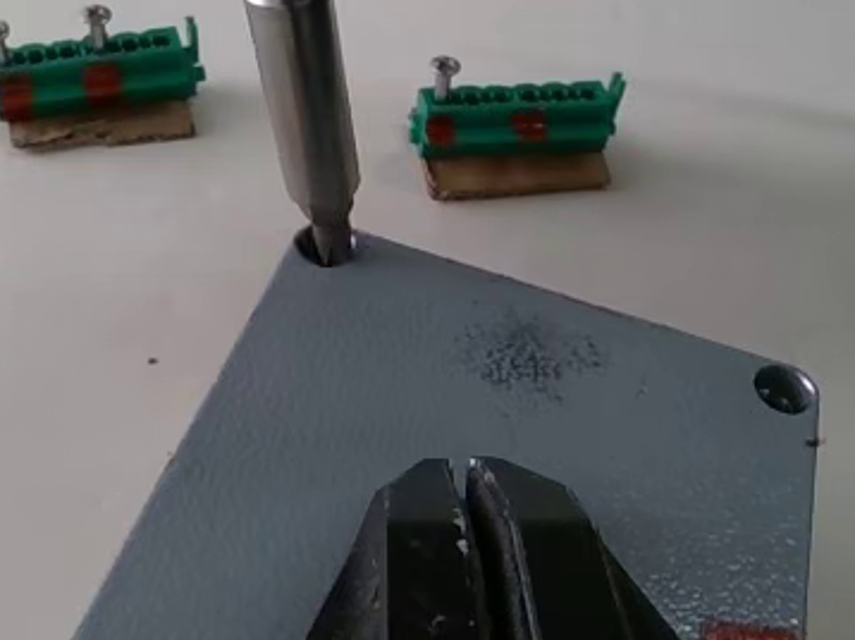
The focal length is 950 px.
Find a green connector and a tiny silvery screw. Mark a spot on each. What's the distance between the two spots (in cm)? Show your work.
Green connector: pixel (557, 115), depth ≈ 21.2 cm
Tiny silvery screw: pixel (447, 68), depth ≈ 20.4 cm
Gap across the image ≈ 2.7 cm
Depth gap = 21.2 - 20.4 = 0.8 cm
Distance = √(gap across the image² + depth gap²) = √(2.7² + 0.8²) = 2.8 cm
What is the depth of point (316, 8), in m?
0.10
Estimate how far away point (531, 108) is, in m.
0.21
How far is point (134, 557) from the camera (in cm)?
10.0
